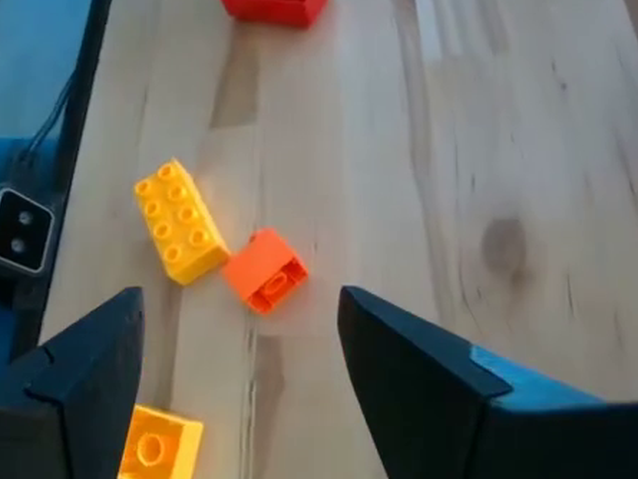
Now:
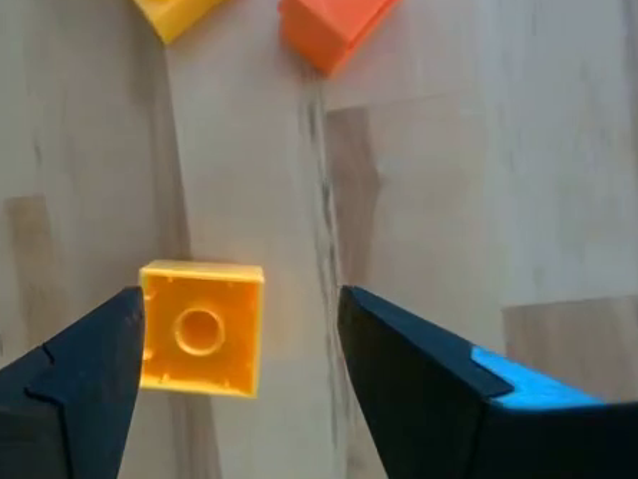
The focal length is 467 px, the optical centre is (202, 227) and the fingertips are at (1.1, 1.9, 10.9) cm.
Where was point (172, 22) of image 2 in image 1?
[182, 277]
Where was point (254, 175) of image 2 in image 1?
[213, 365]
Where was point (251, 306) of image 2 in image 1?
[180, 438]
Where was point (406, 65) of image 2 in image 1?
[307, 316]
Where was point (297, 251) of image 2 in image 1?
[228, 414]
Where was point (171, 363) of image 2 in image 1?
[131, 467]
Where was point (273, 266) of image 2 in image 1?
[213, 424]
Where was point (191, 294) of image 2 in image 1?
[152, 425]
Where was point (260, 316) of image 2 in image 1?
[192, 449]
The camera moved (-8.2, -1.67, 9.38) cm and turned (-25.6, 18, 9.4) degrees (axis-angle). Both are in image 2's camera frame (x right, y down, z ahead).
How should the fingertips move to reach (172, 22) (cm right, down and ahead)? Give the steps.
In image 1: (182, 277)
Lens distortion: small
Corrected for the turn = (182, 277) rotated by (25.6, -18, -9.4) degrees = (11, 74)
Parallax in x = 11 - 172 = -161 px
Pixels from centre = 11 - 202 = -191 px
Depth = (focal length · move right - pixels from centre · move ahead) / parallax = (467 · (-8.2) - (-191) · 9.38) / (-161) = (-3829.4 - (-1791.58)) / (-161) = -2037.82 / (-161) = 12.7 cm
Right of the camera = (x - centre x) · depth / focal length = (172 - 202) · 12.7 / 467 = -0.8 cm
Down from the camera = (y - centre y) · depth / focal length = (22 - 227) · 12.7 / 467 = -5.6 cm
From the fingertips = (right, down, depth) - fingertips = (-0.8, -5.6, 12.7) - (1.1, 1.9, 10.9) = (-1.9, -7.5, 1.8) cm
Between the fingers? no
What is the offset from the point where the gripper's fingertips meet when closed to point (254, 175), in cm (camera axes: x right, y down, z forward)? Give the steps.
In image 1: (213, 365)
Lens distortion: small
Corrected for the turn = (213, 365) rotated by (25.6, -18, -9.4) degrees = (68, 161)
Parallax in x = 68 - 254 = -186 px
Pixels from centre = 68 - 202 = -134 px
Depth = (focal length · move right - pixels from centre · move ahead) / parallax = (467 · (-8.2) - (-134) · 9.38) / (-186) = (-3829.4 - (-1256.92)) / (-186) = -2572.48 / (-186) = 13.8 cm
Right of the camera = (x - centre x) · depth / focal length = (254 - 202) · 13.8 / 467 = 1.5 cm
Down from the camera = (y - centre y) · depth / focal length = (175 - 227) · 13.8 / 467 = -1.5 cm
From the fingertips = (right, down, depth) - fingertips = (1.5, -1.5, 13.8) - (1.1, 1.9, 10.9) = (0.4, -3.4, 2.9) cm
Between the fingers? no
